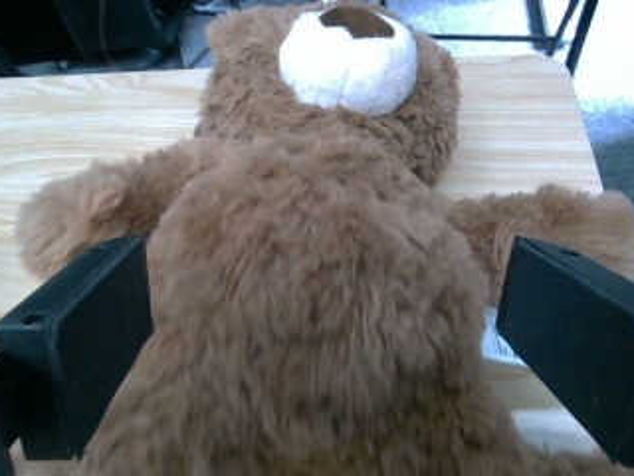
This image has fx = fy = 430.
### How far would I have to move to get from point (496,127) to point (506,361) in a straight line?
(1) 16.4 cm (2) 11.3 cm
1

### Measure point (476,110) to point (117,131), straight line.
(1) 42.5 cm (2) 63.8 cm (3) 28.3 cm (4) 96.0 cm
3

### Estimate depth: point (476,110).
(1) 17.1 cm (2) 31.2 cm
2

### Point (571,54) and point (621,209): which of them is farther from the lens?
(1) point (621,209) (2) point (571,54)
2

### Distance of point (506,361) from the lens?
(1) 20.4 cm (2) 12.5 cm (3) 33.5 cm
1

